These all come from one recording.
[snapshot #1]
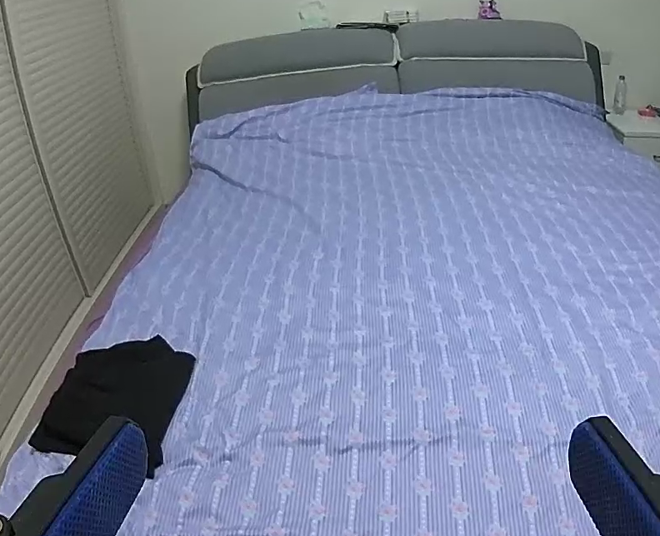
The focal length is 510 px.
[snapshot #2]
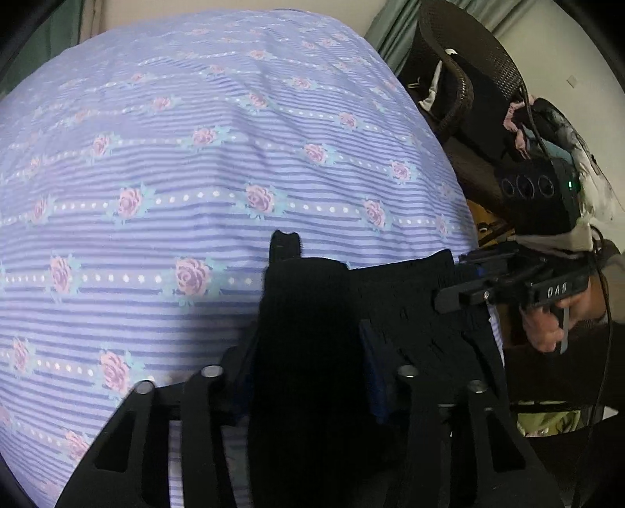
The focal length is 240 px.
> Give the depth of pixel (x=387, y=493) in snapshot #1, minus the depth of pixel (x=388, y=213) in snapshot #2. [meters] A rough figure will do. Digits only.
0.5
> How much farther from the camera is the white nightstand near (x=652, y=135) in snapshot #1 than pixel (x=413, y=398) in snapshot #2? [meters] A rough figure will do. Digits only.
2.0
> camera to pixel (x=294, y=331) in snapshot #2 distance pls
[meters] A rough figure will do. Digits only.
0.1
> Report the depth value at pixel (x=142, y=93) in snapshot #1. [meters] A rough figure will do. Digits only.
2.4
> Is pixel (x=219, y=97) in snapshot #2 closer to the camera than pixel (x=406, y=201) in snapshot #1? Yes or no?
Yes.
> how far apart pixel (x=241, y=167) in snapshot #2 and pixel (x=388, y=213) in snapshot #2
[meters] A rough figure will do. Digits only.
0.1
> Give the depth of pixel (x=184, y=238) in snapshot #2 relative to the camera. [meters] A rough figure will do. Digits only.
0.1
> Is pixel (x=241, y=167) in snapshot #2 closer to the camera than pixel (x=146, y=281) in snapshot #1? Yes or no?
Yes.
